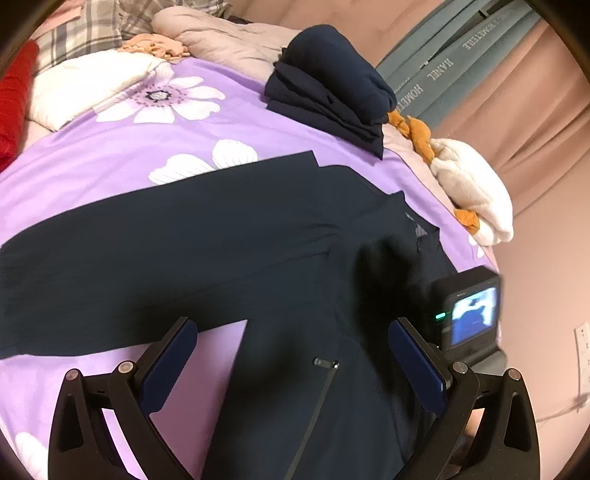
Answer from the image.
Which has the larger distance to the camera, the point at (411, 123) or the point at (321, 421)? The point at (411, 123), by depth.
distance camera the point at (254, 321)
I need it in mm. Roughly 195 mm.
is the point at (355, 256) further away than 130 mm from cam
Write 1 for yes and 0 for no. 1
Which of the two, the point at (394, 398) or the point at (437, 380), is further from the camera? The point at (394, 398) is farther.
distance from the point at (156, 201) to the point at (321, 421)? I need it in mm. 269 mm
